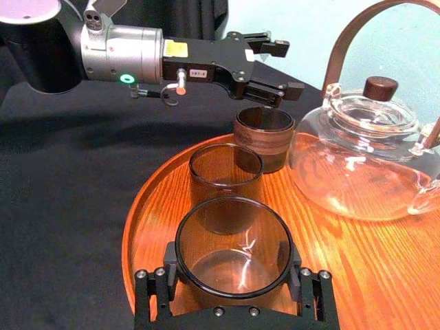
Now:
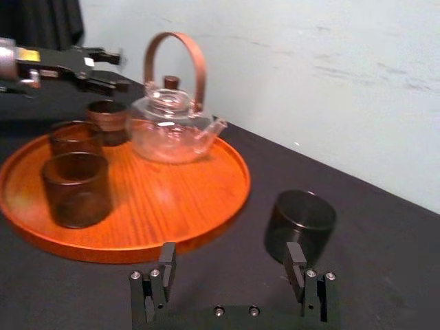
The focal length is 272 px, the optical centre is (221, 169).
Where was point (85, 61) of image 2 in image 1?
[246, 55]
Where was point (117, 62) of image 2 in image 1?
[284, 54]
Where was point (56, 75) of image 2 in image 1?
[204, 75]
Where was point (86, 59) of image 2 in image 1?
[246, 52]
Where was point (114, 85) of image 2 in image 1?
[282, 90]
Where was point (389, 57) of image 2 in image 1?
out of view
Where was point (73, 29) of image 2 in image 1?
[218, 10]
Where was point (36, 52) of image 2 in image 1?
[185, 45]
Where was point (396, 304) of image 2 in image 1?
out of view
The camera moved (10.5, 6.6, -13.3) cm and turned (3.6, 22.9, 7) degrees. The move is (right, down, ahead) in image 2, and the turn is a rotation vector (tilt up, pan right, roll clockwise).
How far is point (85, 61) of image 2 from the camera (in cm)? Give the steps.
In image 1: (246, 55)
Lens distortion: small
Corrected for the turn = (246, 55) rotated by (-3.6, -22.9, -7) degrees = (122, 74)
Shift in x = 122 - 85 = 37 px
Pixels from centre = 122 - 221 = -99 px
Depth = (focal length * move right - pixels from centre * move ahead) / shift = (272 * 10.5 - (-99) * (-13.3)) / 37 = (2856 - 1316.7) / 37 = 1539.3 / 37 = 41.6 cm
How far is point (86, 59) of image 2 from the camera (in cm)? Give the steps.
In image 1: (246, 52)
Lens distortion: small
Corrected for the turn = (246, 52) rotated by (-3.6, -22.9, -7) degrees = (121, 71)
Shift in x = 121 - 86 = 35 px
Pixels from centre = 121 - 221 = -100 px
Depth = (focal length * move right - pixels from centre * move ahead) / shift = (272 * 10.5 - (-100) * (-13.3)) / 35 = (2856 - 1330) / 35 = 1526 / 35 = 43.6 cm
